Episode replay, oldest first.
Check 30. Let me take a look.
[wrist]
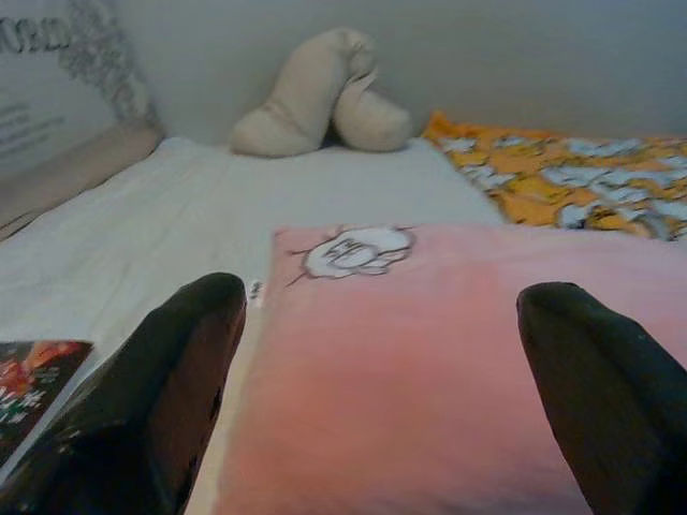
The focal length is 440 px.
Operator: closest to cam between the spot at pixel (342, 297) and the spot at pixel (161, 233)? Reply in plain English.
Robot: the spot at pixel (342, 297)
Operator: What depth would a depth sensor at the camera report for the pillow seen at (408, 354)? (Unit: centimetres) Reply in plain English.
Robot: That's 25.2 cm.
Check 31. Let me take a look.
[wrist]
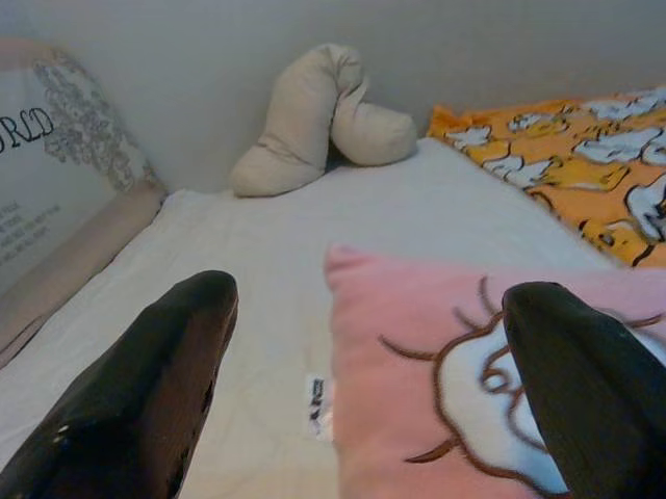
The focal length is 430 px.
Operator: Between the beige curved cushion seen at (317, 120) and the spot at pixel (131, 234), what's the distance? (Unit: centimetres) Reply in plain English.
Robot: About 53.7 cm.
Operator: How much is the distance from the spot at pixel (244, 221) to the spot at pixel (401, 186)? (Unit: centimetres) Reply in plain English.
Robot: Approximately 34.8 cm.
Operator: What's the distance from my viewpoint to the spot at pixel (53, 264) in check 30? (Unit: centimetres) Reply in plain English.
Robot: Around 61.9 cm.
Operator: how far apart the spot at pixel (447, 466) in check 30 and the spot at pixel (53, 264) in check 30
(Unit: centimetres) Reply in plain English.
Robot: It's about 62.2 cm.
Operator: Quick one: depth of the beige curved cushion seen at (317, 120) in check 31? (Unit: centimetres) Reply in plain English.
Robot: The camera is 105.1 cm from the beige curved cushion seen at (317, 120) in check 31.
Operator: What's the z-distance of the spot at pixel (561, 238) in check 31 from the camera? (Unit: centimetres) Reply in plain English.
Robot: Its depth is about 57.8 cm.
